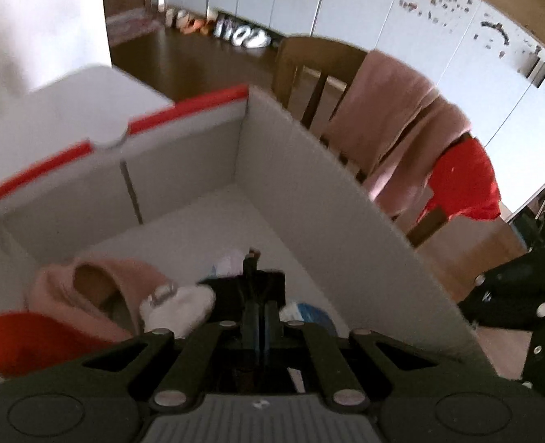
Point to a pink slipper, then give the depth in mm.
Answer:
(108, 286), 187 mm

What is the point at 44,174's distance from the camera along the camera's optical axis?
15.4 centimetres

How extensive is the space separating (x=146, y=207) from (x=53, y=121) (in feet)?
0.756

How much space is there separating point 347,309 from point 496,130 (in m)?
1.653

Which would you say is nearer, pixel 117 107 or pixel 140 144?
pixel 140 144

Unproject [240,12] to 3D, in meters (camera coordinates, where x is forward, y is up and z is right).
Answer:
(1.900, 1.575, -0.222)

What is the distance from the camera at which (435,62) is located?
1.292m

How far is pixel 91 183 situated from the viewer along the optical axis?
0.187 metres

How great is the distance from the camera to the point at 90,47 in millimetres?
900

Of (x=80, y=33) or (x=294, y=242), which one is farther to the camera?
(x=80, y=33)

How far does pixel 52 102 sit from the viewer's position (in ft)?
1.085

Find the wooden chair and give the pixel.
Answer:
(316,74)

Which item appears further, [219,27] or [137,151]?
[219,27]

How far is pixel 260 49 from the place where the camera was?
79.66 inches

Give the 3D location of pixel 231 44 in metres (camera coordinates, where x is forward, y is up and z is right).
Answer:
(2.011, 1.333, -0.297)

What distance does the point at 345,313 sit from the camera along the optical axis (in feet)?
0.733

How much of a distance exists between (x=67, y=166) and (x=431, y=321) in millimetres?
242

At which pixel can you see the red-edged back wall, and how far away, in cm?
(190, 107), 19.5 cm

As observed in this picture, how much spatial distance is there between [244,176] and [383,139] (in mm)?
317

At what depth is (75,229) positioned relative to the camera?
0.205 m
